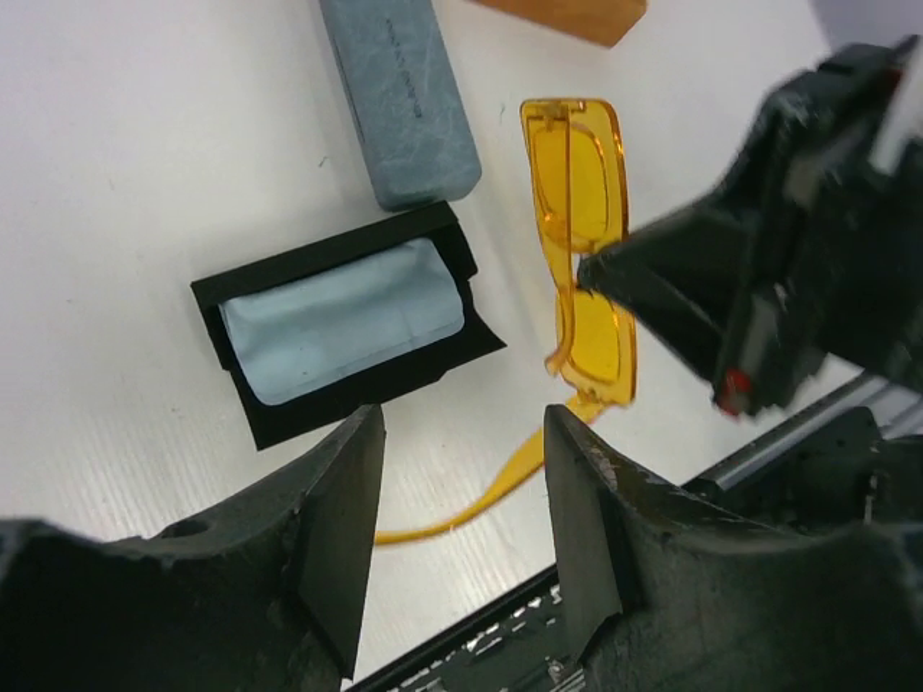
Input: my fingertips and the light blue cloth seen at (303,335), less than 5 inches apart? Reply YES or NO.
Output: NO
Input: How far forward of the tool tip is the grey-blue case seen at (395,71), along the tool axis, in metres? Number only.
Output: 0.275
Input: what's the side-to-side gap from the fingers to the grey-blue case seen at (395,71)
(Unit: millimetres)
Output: 42 left
